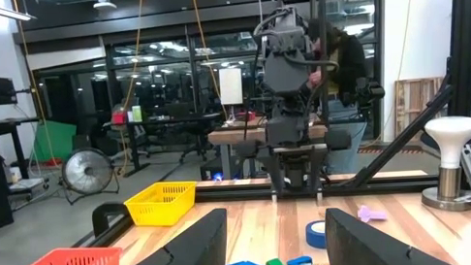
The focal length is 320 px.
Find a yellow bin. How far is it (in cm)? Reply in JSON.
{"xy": [157, 207], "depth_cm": 65.8}
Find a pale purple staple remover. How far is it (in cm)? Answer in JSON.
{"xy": [370, 213], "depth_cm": 62.8}
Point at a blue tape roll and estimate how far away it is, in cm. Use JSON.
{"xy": [315, 229], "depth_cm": 56.1}
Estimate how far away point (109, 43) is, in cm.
466.0
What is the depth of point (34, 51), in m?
4.670
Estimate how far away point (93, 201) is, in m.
3.621
